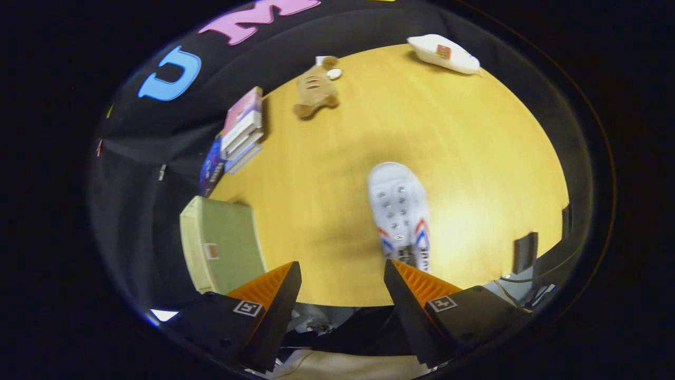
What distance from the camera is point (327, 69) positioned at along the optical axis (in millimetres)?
361

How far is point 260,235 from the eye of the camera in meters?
0.411

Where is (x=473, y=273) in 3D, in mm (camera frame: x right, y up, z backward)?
(216, -145, -196)

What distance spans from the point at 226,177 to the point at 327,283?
0.541 meters

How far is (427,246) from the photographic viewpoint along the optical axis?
7.89 inches

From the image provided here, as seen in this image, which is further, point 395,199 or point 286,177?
point 286,177

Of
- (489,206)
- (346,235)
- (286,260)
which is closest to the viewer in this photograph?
(489,206)

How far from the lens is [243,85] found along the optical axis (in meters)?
0.479

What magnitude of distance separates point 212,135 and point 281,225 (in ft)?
2.745

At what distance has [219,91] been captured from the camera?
0.453 metres

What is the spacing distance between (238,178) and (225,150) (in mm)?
123

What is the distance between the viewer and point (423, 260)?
7.67 inches

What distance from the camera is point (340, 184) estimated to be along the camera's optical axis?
33.1 cm

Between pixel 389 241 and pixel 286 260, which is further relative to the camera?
pixel 286 260

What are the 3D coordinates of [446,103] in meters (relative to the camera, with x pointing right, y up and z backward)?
(0.208, 0.214, -0.248)

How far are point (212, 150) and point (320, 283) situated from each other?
643mm

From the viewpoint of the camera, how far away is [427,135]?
264 mm
